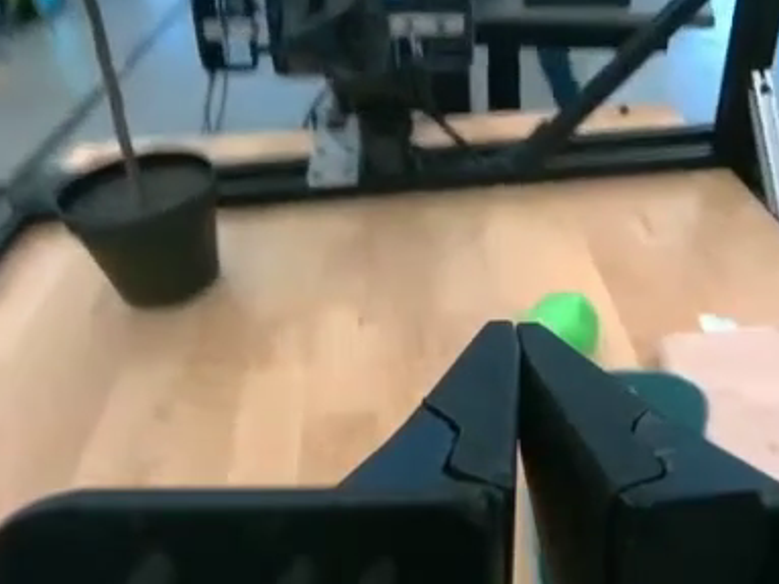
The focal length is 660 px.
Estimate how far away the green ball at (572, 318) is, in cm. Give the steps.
True size: about 4.6 cm
Edge pixels: (541, 299), (598, 334)
Size in the image = sqrt((598 - 541)^2 + (334 - 299)^2) = 67 px
Depth = focal length * true size / size in the image = 660 * 4.6 / 67 = 45.3 cm
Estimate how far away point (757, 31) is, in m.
0.634
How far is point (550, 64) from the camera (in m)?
1.027
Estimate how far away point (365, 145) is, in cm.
67.6
